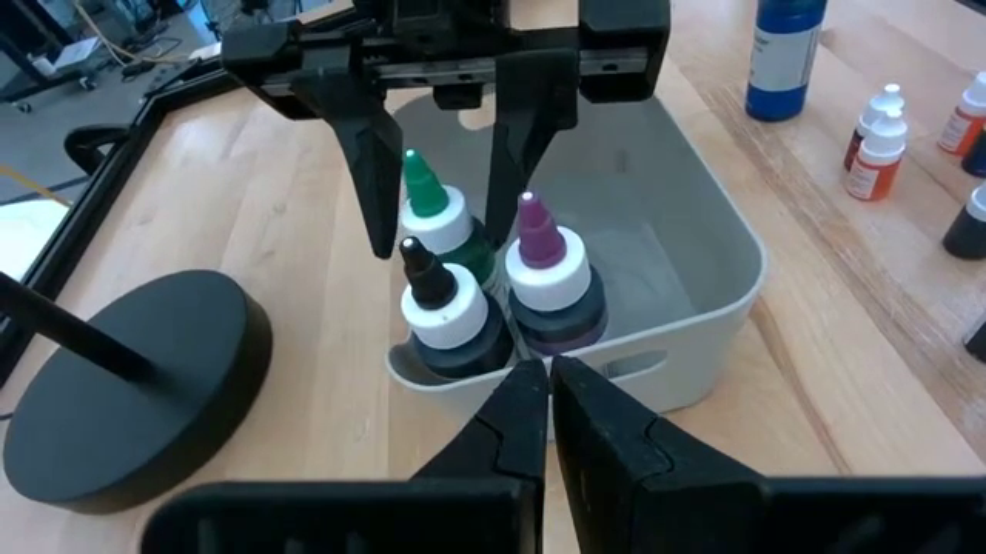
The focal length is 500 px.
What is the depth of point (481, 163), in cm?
31.9
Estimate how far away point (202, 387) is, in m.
0.27
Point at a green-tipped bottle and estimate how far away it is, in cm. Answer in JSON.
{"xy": [439, 222], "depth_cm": 18.6}
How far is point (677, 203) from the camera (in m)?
0.24
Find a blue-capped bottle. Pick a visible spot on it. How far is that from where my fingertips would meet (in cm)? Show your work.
Where the fingertips would meet: pixel (543, 369), depth ≈ 11.0 cm
Blue-capped bottle: pixel (786, 60), depth ≈ 28.5 cm
Forward = object depth - fingertip depth = 28.5 - 11.0 = 17.5 cm
Right of the fingertips ≈ 15.7 cm
Down from the fingertips ≈ -14.7 cm
Total distance = √(forward² + right² + down²) = √(17.5² + 15.7² + (-14.7)²) = 27.7 cm
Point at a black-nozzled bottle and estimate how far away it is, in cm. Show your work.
Position in the image: (453, 314)
Edges: (406, 322), (482, 291)
Span in pixels = √((482 - 406)² + (322 - 291)²) = 82 px
Actual span ≈ 2.6 cm
Distance from the camera = focal length × actual span / span in pixels = 500 × 2.6 / 82 = 15.9 cm
